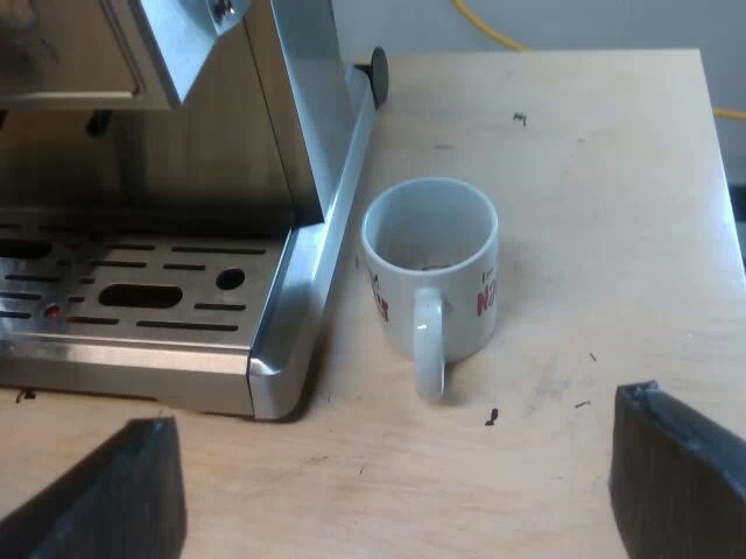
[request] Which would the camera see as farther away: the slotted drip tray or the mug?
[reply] the slotted drip tray
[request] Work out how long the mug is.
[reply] 5.5 inches
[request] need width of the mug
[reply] 3.1 inches
